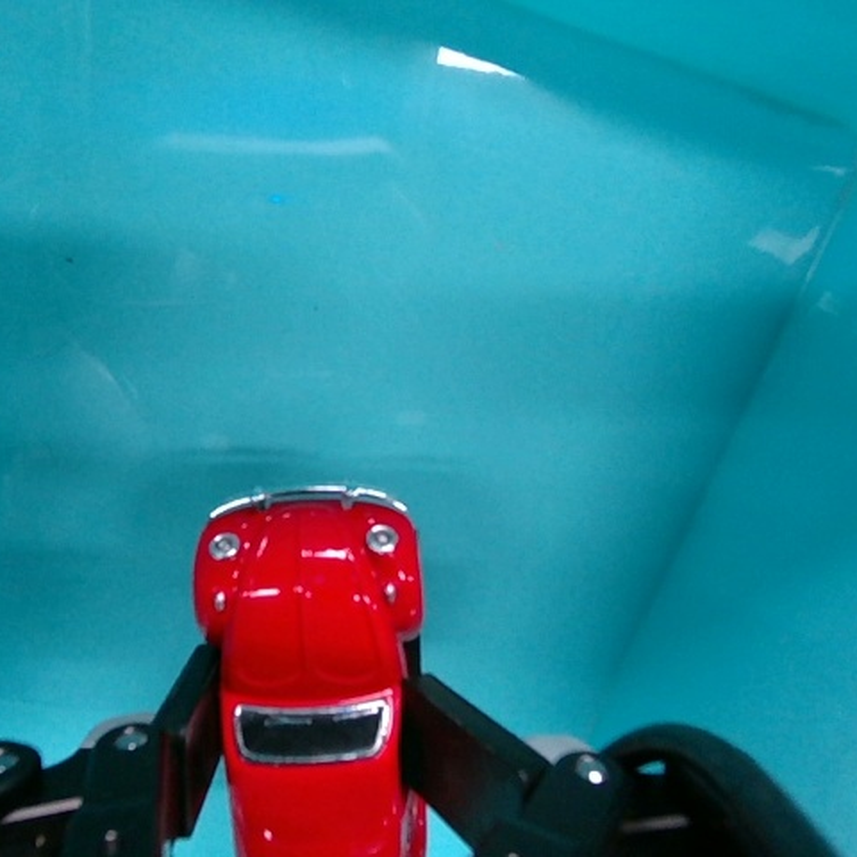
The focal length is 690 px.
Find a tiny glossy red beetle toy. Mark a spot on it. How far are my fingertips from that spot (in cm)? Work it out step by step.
Where the fingertips would meet: at (325, 682), depth ≈ 16.4 cm
Tiny glossy red beetle toy: at (307, 572), depth ≈ 13.4 cm
Forward = object depth - fingertip depth = 13.4 - 16.4 = -3.0 cm
Right of the fingertips ≈ -0.1 cm
Down from the fingertips ≈ -3.3 cm
Distance = √(forward² + right² + down²) = √((-3.0)² + (-0.1)² + (-3.3)²) = 4.5 cm
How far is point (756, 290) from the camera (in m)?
0.18
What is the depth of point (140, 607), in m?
0.19
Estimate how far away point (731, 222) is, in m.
0.17
